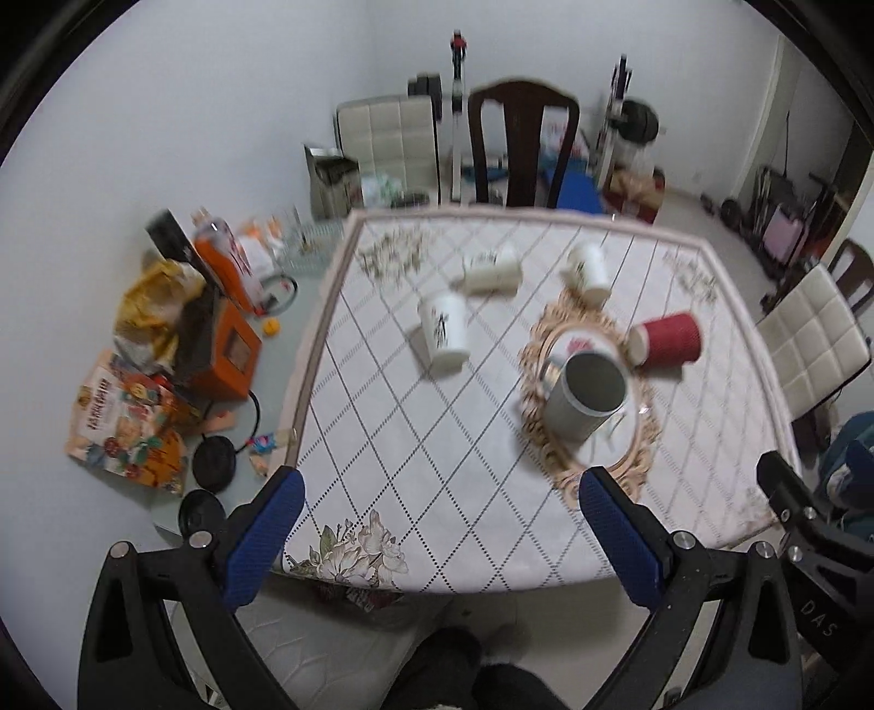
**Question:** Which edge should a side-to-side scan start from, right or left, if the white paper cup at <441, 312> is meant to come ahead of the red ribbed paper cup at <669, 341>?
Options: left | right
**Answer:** left

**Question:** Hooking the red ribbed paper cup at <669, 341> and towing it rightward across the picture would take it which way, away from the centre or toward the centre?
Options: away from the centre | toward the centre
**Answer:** away from the centre

